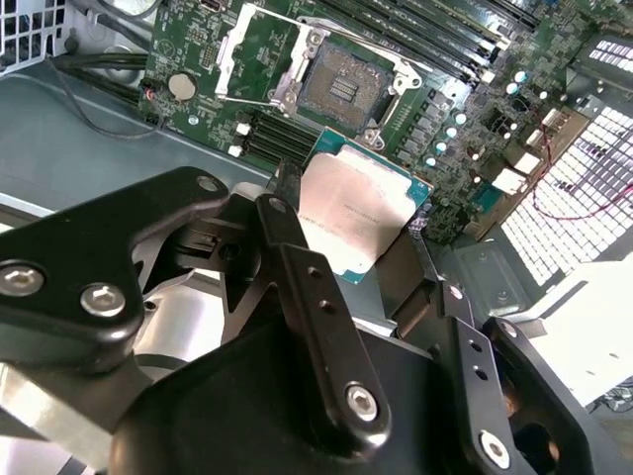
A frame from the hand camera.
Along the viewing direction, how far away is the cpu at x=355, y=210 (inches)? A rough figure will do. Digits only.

6

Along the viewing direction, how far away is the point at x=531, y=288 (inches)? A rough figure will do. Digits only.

11

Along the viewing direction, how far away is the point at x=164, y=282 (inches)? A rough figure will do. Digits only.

4

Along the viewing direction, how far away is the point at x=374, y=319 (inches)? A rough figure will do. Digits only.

10

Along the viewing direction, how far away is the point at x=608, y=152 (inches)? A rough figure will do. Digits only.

10

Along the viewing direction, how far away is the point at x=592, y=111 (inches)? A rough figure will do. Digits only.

11

